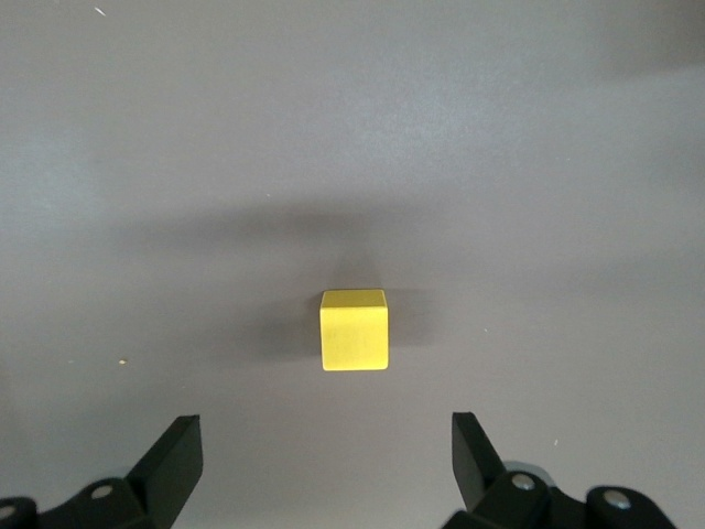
**Question:** Depth of the spot at x=72, y=288 from the viewer?
A: 17 cm B: 35 cm
**Answer:** B

**Question:** Camera distance of the yellow block at x=354, y=331?
A: 30 cm B: 15 cm C: 62 cm
**Answer:** A

**Question:** What's the distance from my viewpoint to the spot at x=32, y=314?
A: 36 cm B: 18 cm
**Answer:** A

